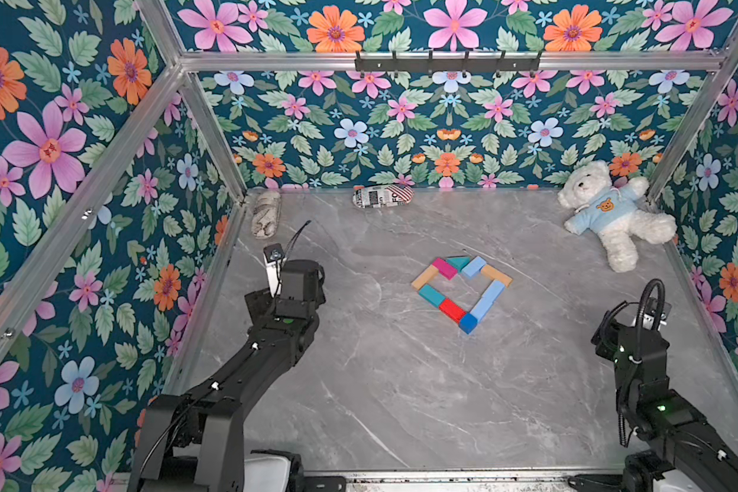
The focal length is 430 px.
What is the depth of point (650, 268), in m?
1.061
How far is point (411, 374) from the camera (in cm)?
89.9
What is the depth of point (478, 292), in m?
1.016
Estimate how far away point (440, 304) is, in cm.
97.5
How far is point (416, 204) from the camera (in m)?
1.198
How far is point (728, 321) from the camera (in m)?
0.977
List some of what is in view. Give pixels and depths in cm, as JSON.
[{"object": "magenta rectangular block", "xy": [445, 269], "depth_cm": 105.0}, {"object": "teal rectangular block", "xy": [429, 292], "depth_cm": 101.7}, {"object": "white teddy bear blue shirt", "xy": [605, 206], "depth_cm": 107.7}]
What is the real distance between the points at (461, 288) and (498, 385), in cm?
23.8
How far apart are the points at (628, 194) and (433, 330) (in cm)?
58.8
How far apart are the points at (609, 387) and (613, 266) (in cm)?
28.6
